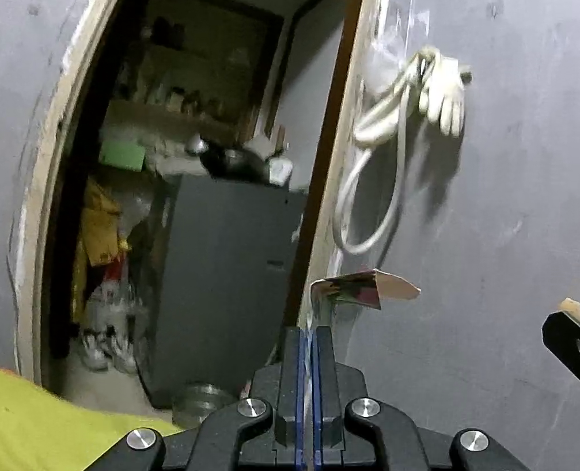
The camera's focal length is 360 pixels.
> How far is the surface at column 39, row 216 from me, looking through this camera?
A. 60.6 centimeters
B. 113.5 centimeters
A.
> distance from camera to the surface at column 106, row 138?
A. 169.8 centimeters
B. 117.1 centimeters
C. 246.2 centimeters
A.
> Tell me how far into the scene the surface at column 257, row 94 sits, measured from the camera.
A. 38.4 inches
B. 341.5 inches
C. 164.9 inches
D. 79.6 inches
D.
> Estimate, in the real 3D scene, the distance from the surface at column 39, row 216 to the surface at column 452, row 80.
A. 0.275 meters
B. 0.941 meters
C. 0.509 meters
B.
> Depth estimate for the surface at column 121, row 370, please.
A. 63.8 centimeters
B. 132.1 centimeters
B.
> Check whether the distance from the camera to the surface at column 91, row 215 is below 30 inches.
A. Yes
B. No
B.
